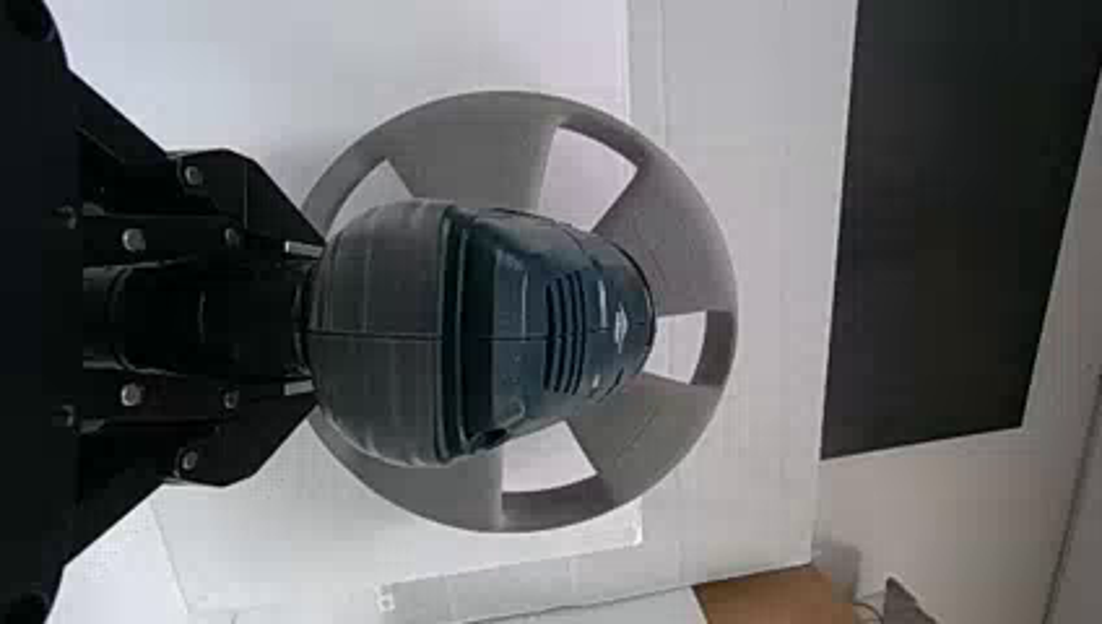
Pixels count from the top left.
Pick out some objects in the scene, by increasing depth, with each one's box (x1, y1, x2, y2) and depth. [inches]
- gray plastic spoked wheel: [304, 91, 736, 530]; 12.1 in
- white board: [52, 0, 642, 611]; 14.6 in
- white board: [57, 0, 855, 624]; 39.2 in
- black rectangular panel: [824, 0, 1102, 458]; 44.6 in

